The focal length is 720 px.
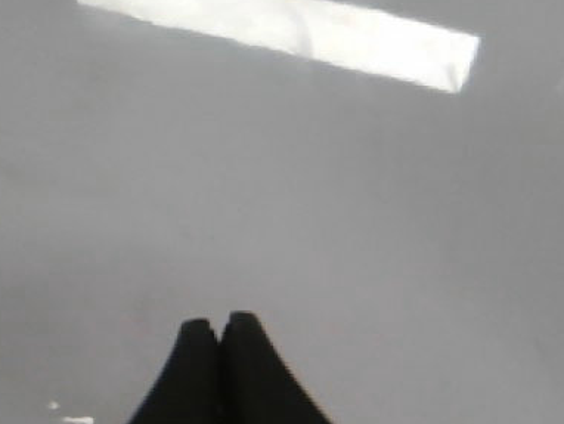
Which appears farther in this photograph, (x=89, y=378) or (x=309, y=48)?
(x=309, y=48)

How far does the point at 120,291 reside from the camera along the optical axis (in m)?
0.186

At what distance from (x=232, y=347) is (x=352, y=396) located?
9.5cm

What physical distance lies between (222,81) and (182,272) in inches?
2.17

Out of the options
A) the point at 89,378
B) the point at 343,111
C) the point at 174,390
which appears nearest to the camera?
the point at 174,390

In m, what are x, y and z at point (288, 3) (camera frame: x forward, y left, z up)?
(0.211, -0.002, 0.061)

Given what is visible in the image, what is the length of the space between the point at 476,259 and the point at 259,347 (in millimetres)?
115

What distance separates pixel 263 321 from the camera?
191 mm

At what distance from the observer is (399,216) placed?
202mm

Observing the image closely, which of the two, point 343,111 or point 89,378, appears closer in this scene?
point 89,378

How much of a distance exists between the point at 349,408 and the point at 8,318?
0.090 meters

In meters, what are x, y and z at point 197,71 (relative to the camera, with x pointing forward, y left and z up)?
(0.202, 0.024, 0.040)

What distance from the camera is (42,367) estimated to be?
180 mm

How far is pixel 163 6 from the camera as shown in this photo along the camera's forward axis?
0.205m

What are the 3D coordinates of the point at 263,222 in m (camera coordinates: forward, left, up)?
(0.196, 0.005, -0.003)

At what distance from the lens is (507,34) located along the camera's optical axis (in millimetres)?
218

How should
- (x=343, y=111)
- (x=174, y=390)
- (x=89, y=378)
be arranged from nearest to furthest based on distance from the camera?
(x=174, y=390) < (x=89, y=378) < (x=343, y=111)

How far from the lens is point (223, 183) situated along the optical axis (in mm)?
196

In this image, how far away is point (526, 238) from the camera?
20.6cm

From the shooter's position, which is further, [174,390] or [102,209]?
[102,209]

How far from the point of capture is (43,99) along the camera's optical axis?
0.194 meters

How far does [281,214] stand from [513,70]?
8.2cm

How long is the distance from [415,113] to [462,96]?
0.015m
